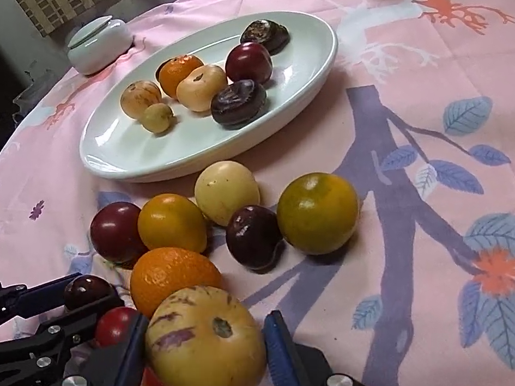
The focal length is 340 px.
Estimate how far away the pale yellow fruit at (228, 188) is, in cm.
18.9
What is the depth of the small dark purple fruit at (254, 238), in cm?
17.0
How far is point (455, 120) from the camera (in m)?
0.16
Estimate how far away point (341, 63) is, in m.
0.25
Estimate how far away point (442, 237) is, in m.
0.13
